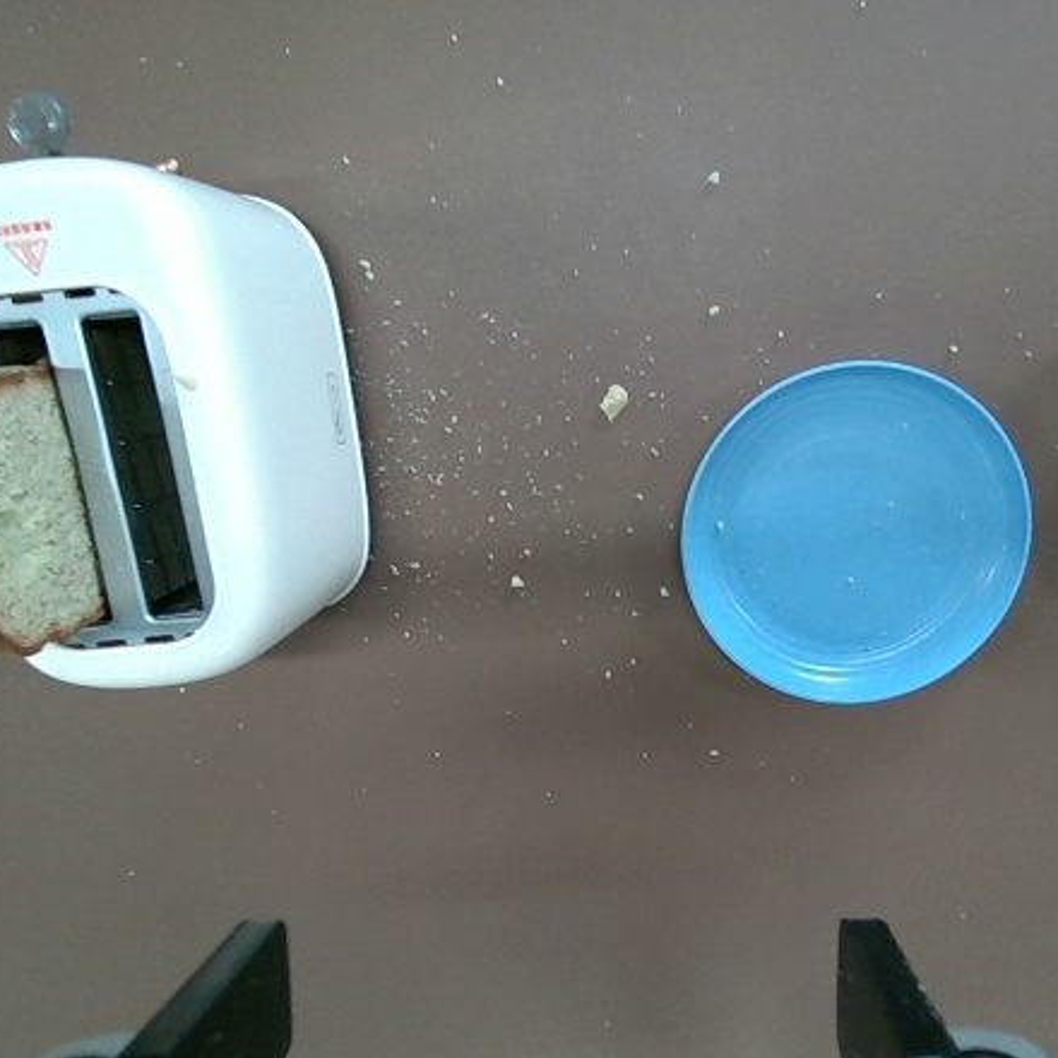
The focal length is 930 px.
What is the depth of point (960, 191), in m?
0.501
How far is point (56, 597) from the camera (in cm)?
37.7
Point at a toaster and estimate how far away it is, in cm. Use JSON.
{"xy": [171, 294], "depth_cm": 36.9}
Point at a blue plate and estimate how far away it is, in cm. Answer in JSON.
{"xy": [854, 518], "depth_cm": 54.2}
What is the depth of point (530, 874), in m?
0.613
